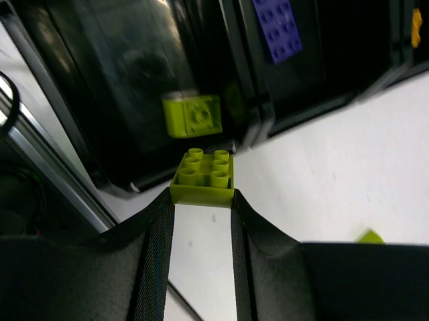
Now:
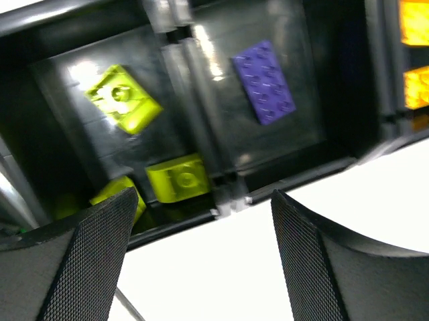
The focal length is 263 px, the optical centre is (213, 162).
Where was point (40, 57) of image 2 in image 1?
out of view
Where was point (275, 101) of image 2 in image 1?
[286, 39]
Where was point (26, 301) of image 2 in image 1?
on the gripper
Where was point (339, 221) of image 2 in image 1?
[333, 159]
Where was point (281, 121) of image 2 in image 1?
[288, 61]
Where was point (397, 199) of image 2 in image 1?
[381, 138]
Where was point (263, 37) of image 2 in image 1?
out of view
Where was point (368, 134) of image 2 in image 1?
[374, 65]
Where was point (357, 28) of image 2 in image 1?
out of view
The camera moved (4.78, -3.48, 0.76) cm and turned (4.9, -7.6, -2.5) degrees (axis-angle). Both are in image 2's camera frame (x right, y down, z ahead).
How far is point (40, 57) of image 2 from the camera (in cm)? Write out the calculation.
Same point in image 1: out of view, so can't triangulate
Estimated depth ~ 18.7 cm
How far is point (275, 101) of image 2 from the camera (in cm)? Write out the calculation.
Same point in image 1: (286, 39)
Lens distortion: small
Without the rotation = (286, 39) rotated by (-4.9, 7.6, 2.5) degrees = (327, 64)
Disparity in x = 327 - 275 = 52 px
Pixels from centre = 327 - 213 = 114 px
Depth = (focal length * move right - pixels from centre * move ahead) / disparity = (263 * 4.78 - 114 * 0.76) / 52 = (1257.14 - 86.64) / 52 = 1170.5 / 52 = 22.5 cm
